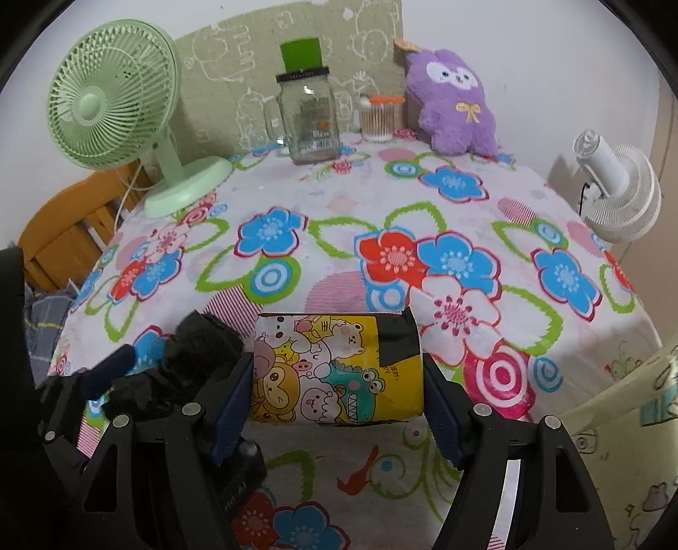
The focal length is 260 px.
Q1. From this vantage point, how far off is the spot at pixel (361, 509)?
A1. 9.7 cm

Q2. Which sits in front relative to the camera, the spot at pixel (423, 92) or the spot at pixel (351, 130)?
A2. The spot at pixel (423, 92)

Q3. Where along the depth axis is the spot at pixel (378, 450), counting from the camera?
A3. 11.7 cm

Q4. The spot at pixel (304, 418) vs the spot at pixel (479, 293): is the first one farther from the camera?
A4. No

Q5. the depth at the spot at pixel (304, 113)?
A5. 28.0 cm

